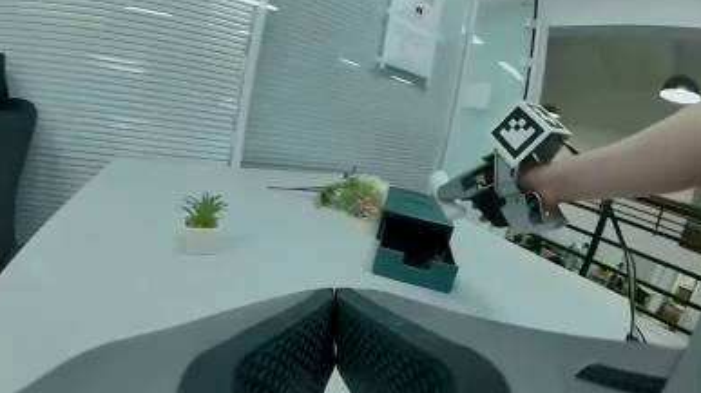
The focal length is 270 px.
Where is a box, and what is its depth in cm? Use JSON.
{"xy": [413, 252], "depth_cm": 49.4}
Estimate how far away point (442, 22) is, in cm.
130.6
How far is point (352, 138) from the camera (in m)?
1.193
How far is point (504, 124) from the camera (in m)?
0.325
